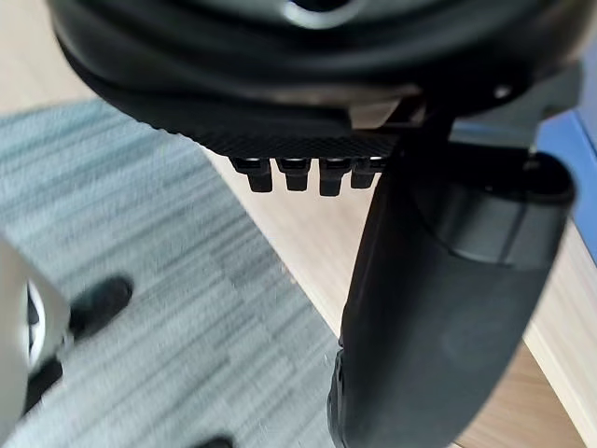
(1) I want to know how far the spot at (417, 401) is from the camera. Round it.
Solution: About 6 cm.
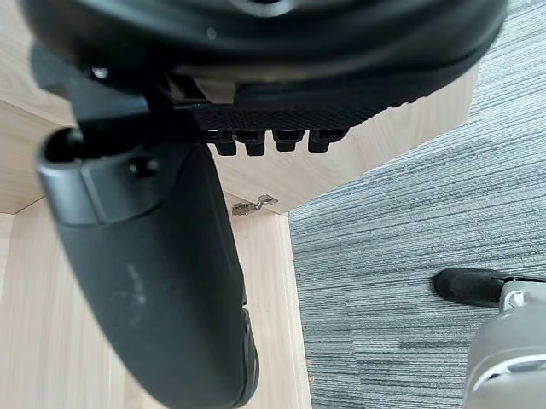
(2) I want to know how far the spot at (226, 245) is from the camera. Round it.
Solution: About 7 cm.
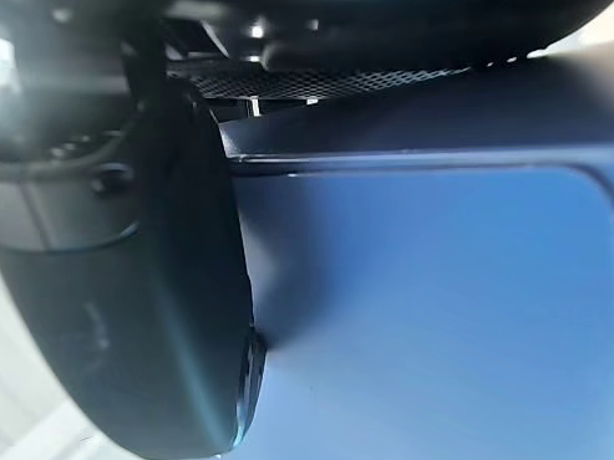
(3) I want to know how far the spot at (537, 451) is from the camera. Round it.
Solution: About 8 cm.
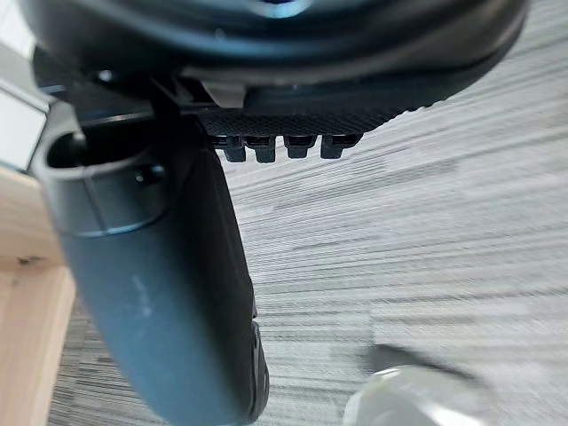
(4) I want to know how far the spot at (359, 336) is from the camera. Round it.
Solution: About 58 cm.
